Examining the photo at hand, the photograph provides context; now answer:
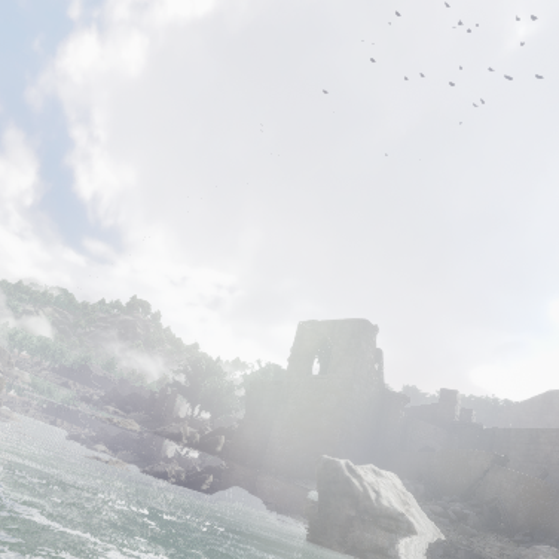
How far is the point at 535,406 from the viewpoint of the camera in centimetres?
6427

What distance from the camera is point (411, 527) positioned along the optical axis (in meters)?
13.1

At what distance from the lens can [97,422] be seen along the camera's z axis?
33826mm

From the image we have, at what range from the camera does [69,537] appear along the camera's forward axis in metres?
7.71

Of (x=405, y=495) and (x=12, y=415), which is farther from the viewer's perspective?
(x=12, y=415)

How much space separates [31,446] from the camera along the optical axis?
60.9ft

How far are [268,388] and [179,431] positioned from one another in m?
9.30

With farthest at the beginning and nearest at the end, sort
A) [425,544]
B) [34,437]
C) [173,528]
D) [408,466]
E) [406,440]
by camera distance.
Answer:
1. [406,440]
2. [408,466]
3. [34,437]
4. [425,544]
5. [173,528]

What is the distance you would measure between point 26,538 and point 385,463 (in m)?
28.2

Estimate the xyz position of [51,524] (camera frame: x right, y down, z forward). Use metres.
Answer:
(-4.28, 4.59, 8.19)

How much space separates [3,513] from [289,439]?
26.4 m

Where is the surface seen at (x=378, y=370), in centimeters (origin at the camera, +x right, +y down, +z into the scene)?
(754, 729, 3706)

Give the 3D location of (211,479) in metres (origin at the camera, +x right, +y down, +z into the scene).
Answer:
(-4.13, 12.13, 27.36)

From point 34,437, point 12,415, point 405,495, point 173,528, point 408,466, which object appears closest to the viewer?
point 173,528

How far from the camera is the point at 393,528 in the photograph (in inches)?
512

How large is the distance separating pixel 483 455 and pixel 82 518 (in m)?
19.7

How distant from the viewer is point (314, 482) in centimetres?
2849

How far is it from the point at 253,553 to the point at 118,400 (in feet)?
208

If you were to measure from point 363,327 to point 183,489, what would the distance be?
53.0 feet

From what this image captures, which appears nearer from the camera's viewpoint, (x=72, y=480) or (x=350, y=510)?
(x=350, y=510)

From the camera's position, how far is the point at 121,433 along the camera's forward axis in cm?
3379

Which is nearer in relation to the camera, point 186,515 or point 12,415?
point 186,515

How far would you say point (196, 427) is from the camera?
4912 centimetres
